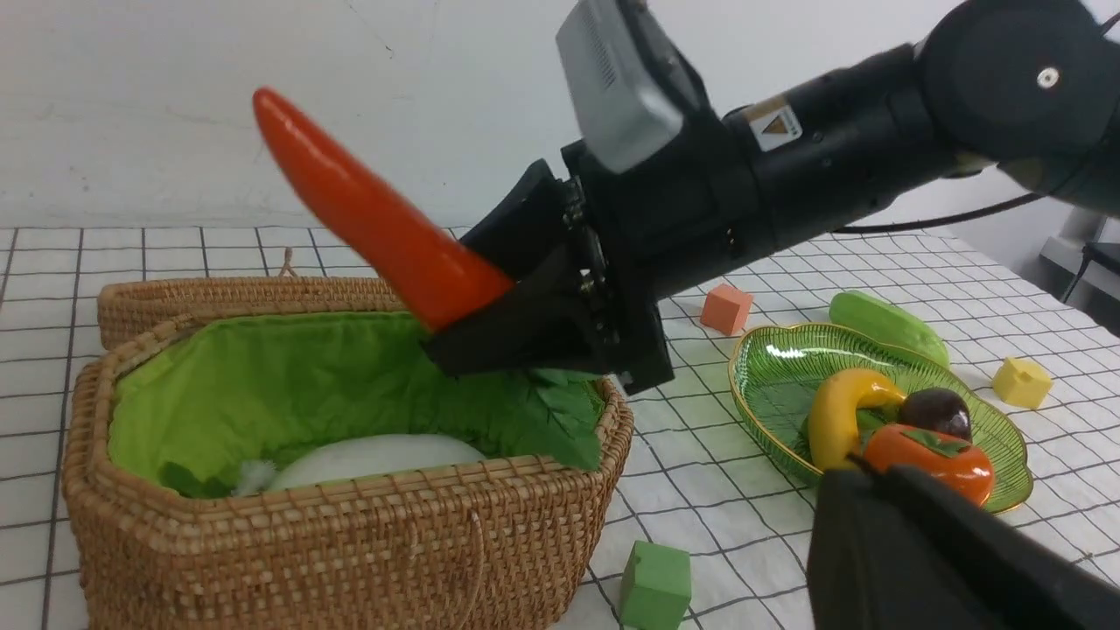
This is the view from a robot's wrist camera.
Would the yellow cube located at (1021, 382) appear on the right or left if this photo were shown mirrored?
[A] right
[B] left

B

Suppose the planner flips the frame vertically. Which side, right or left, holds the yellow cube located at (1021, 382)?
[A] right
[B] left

A

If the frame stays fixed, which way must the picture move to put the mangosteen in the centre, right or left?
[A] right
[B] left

B

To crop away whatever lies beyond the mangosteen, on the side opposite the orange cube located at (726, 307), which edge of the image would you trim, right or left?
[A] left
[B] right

B

